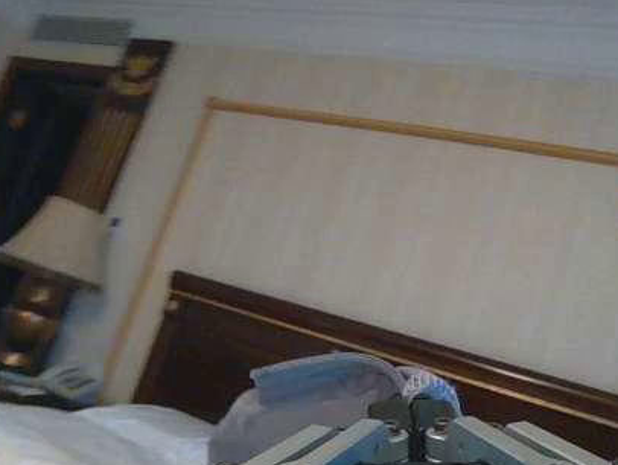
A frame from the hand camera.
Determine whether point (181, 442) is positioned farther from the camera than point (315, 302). No
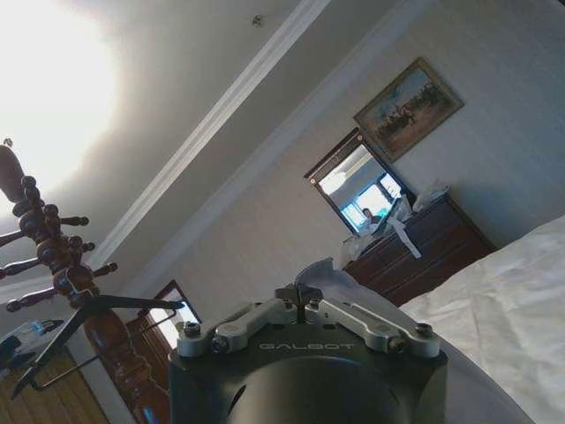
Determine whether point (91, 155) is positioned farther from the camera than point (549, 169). No
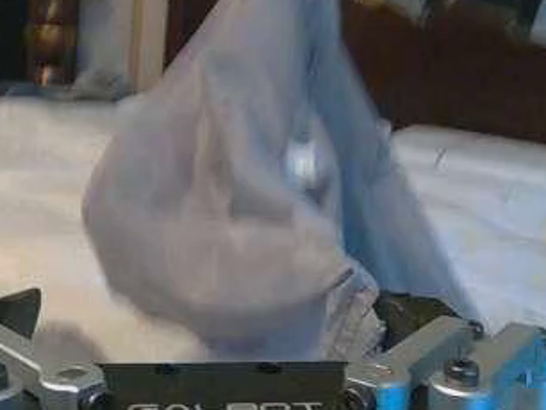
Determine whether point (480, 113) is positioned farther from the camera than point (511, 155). Yes
